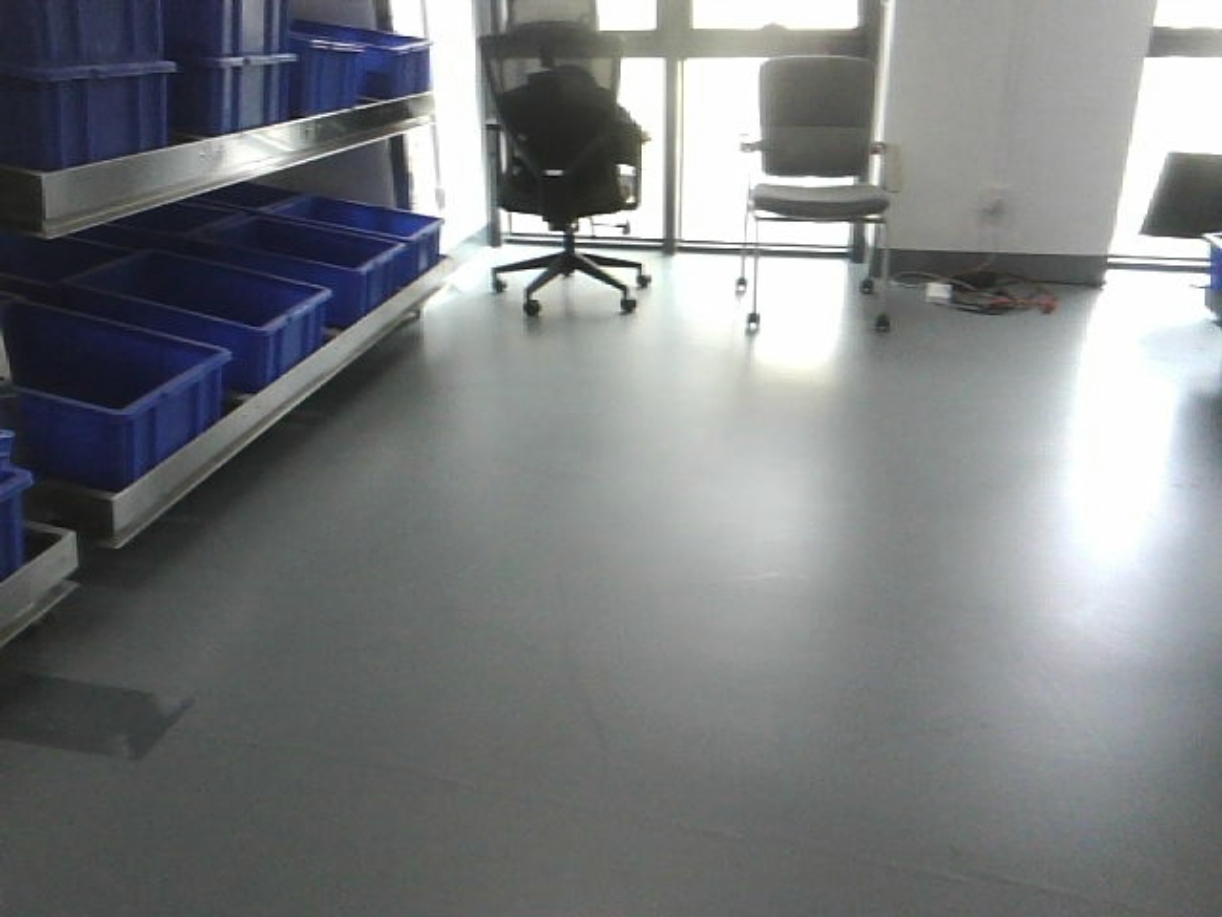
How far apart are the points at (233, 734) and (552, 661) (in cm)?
50.1
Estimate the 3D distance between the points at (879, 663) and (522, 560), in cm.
70.3
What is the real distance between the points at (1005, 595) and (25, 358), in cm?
206.8
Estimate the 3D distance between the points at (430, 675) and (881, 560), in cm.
90.1
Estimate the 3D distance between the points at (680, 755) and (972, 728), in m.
0.449
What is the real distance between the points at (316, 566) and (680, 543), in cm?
73.5
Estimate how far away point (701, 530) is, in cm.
199.7
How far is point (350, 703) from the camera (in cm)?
145.9
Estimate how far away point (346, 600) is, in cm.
170.4
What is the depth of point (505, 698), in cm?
147.3
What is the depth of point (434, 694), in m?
1.482
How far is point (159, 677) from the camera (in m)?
1.553
